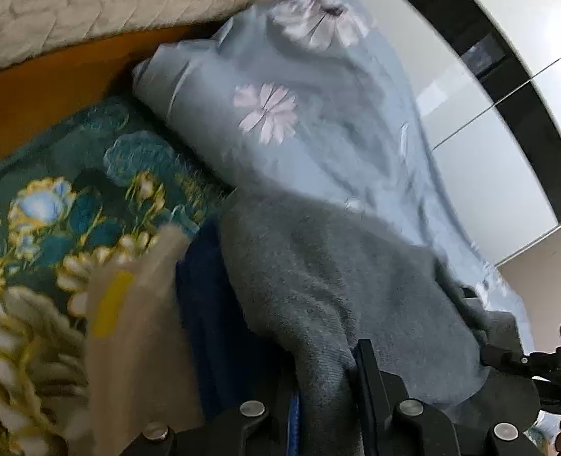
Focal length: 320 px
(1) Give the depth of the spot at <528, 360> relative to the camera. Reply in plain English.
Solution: 168 millimeters.
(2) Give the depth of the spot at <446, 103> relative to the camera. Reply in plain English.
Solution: 1317 millimeters.
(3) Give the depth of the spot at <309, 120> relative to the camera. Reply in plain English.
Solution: 544 millimeters.
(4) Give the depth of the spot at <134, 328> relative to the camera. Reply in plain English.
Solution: 154 millimeters.
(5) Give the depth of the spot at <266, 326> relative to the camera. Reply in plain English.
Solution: 104 millimeters.
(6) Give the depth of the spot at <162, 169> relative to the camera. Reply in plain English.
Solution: 411 millimeters.
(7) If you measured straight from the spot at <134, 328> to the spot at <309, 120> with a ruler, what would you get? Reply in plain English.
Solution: Estimated: 479 millimeters.
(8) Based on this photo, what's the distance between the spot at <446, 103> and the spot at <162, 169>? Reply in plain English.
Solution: I get 1427 millimeters.
